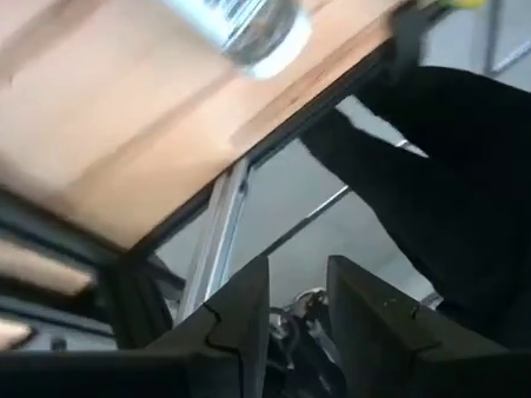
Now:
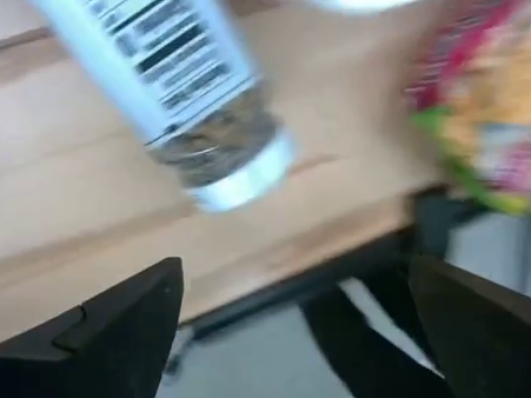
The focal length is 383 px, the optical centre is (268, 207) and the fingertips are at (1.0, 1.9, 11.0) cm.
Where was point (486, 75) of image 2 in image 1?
out of view
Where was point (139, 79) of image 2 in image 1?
[209, 4]
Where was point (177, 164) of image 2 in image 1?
[237, 55]
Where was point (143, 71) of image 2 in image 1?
out of view
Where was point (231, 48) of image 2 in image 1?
out of view
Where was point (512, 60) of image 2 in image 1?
out of view
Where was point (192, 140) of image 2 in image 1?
[246, 36]
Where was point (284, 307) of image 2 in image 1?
[297, 133]
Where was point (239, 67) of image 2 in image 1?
out of view
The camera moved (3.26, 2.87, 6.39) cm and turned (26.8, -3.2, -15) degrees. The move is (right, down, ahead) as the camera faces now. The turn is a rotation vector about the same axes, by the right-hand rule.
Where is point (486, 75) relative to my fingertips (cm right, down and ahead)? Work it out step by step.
Same point in image 1: out of view, so can't triangulate
Estimated depth ≈ 14.8 cm
Right of the camera ≈ 8.6 cm
Down from the camera ≈ -5.1 cm
From the fingertips = (right, down, depth) − fingertips = (8.6, -5.1, 14.8) − (1.0, 1.9, 11.0) = (7.6, -7.0, 3.8) cm
Is that point where the fingertips would close? no
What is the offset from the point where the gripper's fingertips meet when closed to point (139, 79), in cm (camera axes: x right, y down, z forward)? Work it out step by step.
Same point in image 1: (209, 4)
Lens distortion: small
Corrected for the turn = (209, 4) rotated by (-26.8, 3.2, 15) degrees = (263, 194)
Parallax in x = 263 − 139 = 124 px
Pixels from centre = 263 − 268 = -5 px
Depth = (focal length × move right − pixels from centre × move ahead) ÷ parallax = (383 × 3.26 − (-5) × 6.39) ÷ 124 = (1248.58 − (-31.95)) ÷ 124 = 1280.53 ÷ 124 = 10.3 cm
Right of the camera = (x − centre x) × depth ÷ focal length = (139 − 268) × 10.3 ÷ 383 = -3.5 cm
Down from the camera = (y − centre y) × depth ÷ focal length = (79 − 207) × 10.3 ÷ 383 = -3.4 cm
From the fingertips = (right, down, depth) − fingertips = (-3.5, -3.4, 10.3) − (1.0, 1.9, 11.0) = (-4.5, -5.3, -0.7) cm
Is that point where the fingertips would close? no
